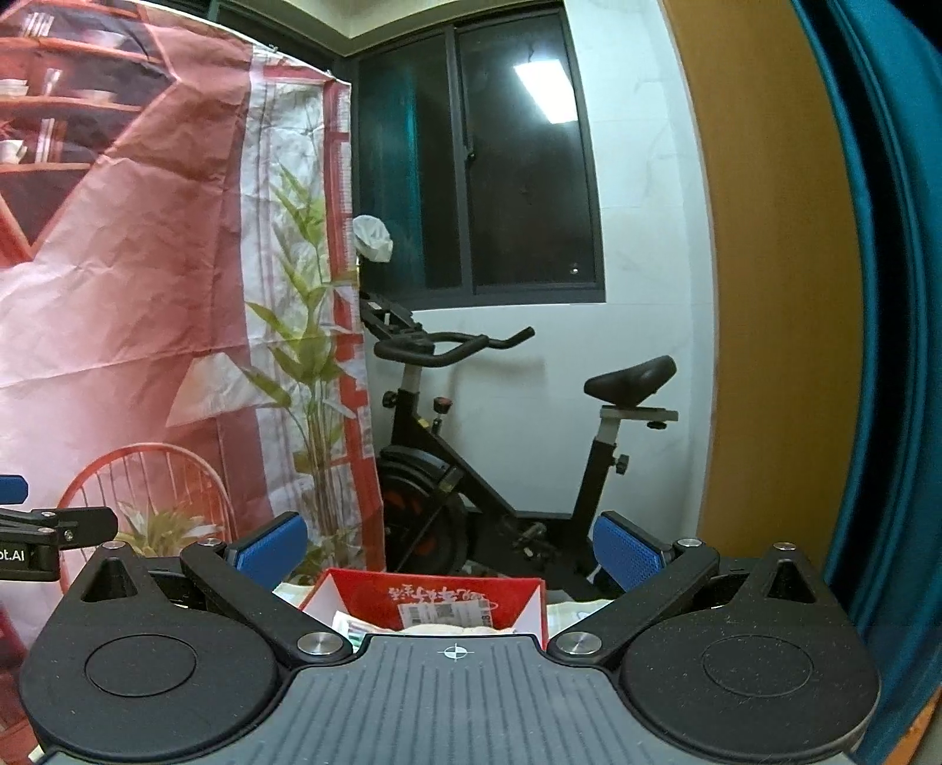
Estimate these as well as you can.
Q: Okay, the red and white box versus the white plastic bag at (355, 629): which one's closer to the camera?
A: the white plastic bag
